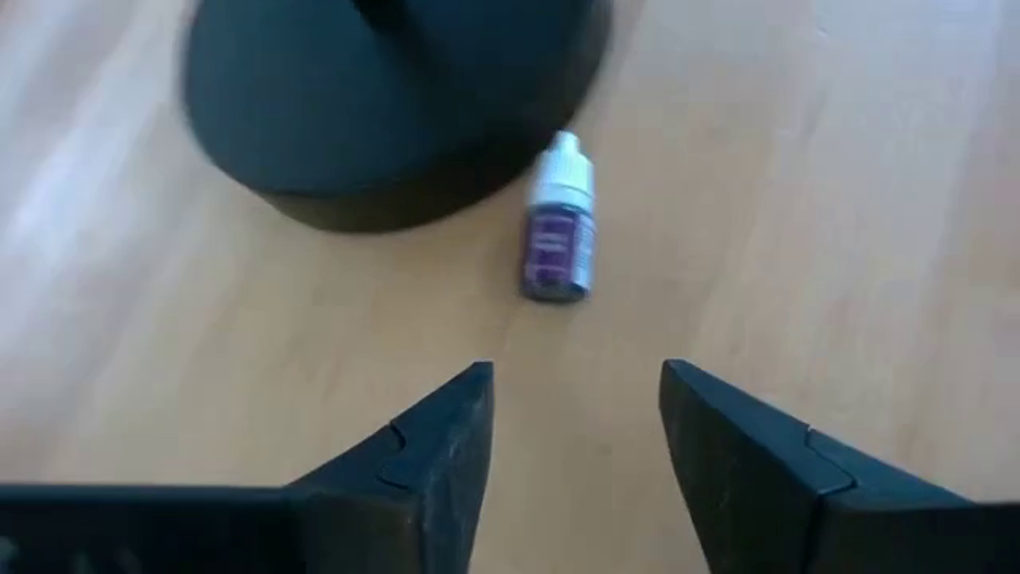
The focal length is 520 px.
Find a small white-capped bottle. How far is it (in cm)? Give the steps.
Position in the image: (558, 239)
Edges: (526, 215), (593, 219)
Size in pixels = √((593 − 526)² + (219 − 215)²) = 67 px
Actual size ≈ 1.7 cm
Distance = focal length × actual size / size in pixels = 520 × 1.7 / 67 = 13.2 cm
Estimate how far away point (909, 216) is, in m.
0.126
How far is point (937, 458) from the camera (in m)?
0.111
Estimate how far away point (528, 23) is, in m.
0.141
